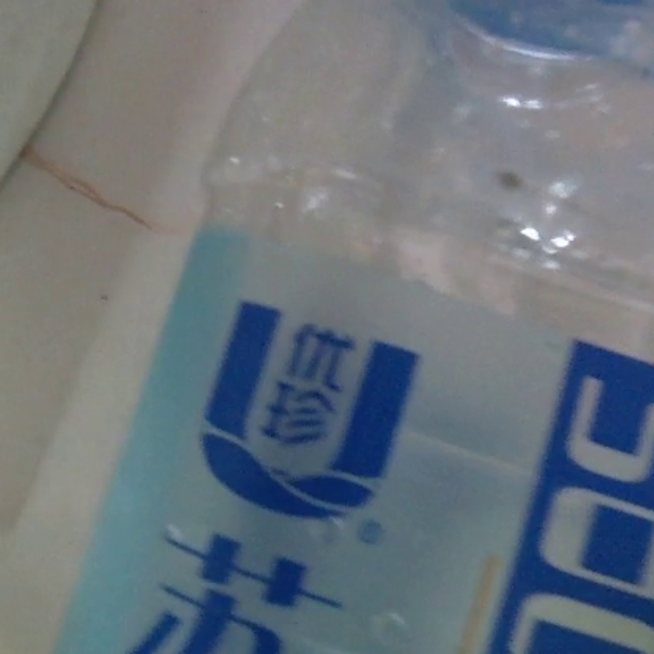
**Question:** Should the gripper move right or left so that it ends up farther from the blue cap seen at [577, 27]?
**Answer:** Left.

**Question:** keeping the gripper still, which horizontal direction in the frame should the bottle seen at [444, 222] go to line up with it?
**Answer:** Left.

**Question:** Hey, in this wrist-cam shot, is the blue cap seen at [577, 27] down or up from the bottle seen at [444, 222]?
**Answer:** Up.

